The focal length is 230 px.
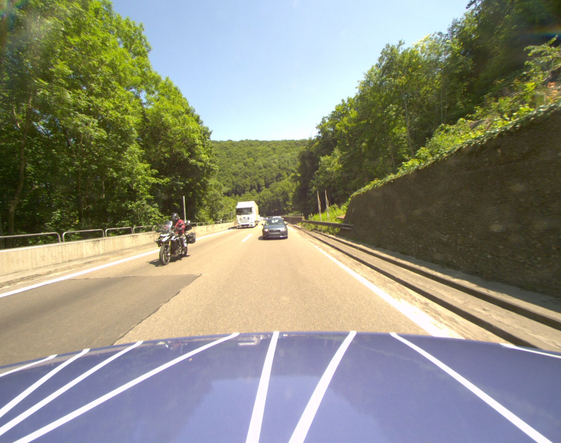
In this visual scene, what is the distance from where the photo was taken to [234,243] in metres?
14.7

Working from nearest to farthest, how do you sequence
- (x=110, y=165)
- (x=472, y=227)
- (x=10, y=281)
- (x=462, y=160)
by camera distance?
(x=472, y=227), (x=462, y=160), (x=10, y=281), (x=110, y=165)

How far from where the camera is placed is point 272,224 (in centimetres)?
1680

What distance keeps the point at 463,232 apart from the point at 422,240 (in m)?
1.26

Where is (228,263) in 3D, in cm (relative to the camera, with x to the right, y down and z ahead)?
(-192, 153, 824)

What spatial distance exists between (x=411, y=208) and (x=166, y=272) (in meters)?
7.97

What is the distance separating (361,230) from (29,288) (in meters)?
11.5

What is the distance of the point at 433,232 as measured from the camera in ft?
19.4

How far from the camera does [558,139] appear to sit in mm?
3687

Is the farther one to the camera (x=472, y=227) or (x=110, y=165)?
(x=110, y=165)

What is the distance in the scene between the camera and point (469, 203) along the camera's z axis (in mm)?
5029

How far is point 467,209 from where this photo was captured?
5054 mm

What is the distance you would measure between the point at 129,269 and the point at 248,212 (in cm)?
2712

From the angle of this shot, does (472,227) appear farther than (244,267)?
No

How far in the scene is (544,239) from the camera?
3518 mm

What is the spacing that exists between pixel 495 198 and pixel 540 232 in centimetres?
104

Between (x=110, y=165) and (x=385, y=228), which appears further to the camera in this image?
(x=110, y=165)

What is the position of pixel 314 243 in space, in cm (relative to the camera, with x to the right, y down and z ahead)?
(195, 126, 1341)

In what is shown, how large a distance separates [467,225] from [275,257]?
6.16 metres

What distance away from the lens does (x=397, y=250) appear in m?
7.21

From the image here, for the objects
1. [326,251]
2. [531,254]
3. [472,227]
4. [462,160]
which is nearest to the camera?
[531,254]

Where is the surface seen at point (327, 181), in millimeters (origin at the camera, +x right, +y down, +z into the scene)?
(13770, -11797, 66747)

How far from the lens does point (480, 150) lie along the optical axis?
510 centimetres
